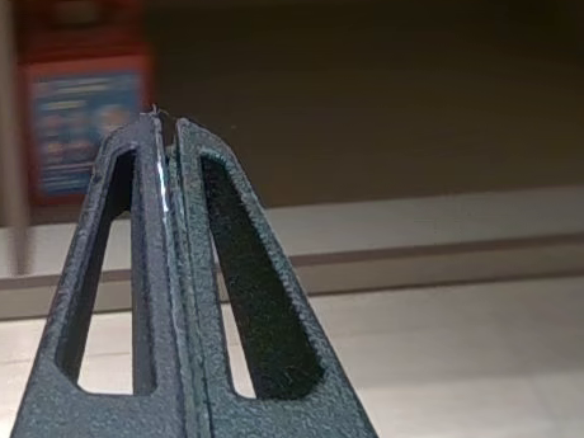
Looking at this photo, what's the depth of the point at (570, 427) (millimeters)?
934 mm

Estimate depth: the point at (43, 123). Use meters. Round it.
0.84 m

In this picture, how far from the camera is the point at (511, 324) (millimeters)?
1016 mm

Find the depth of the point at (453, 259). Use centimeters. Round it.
100 cm

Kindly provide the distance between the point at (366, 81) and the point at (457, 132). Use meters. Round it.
0.14 m

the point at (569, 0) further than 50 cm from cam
yes

